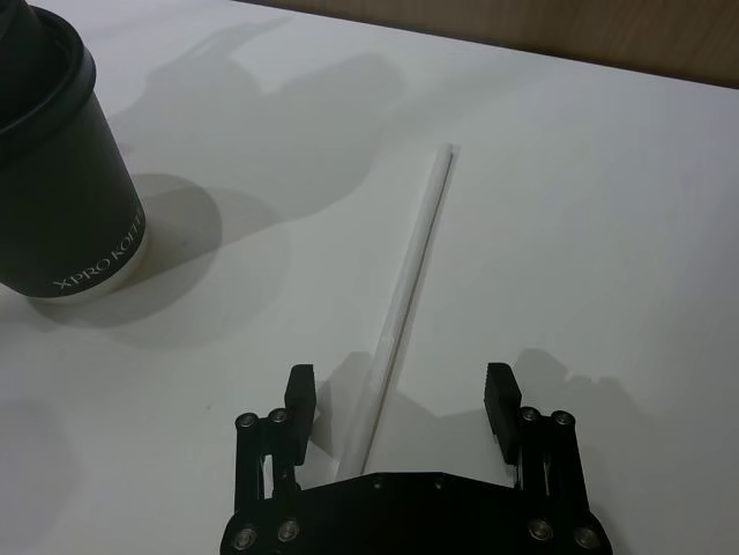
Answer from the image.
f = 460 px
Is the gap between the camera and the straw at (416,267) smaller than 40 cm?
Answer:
Yes.
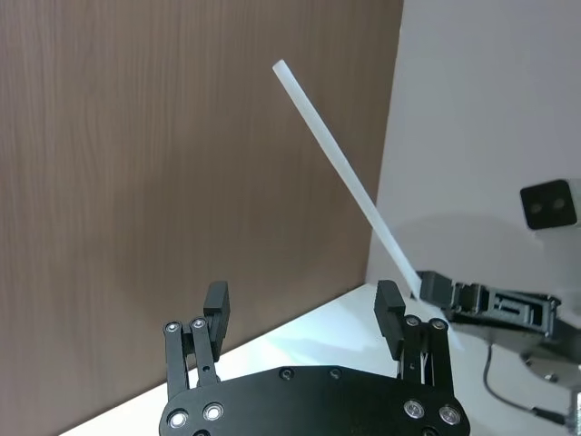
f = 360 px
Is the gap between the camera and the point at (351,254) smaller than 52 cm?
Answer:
No.
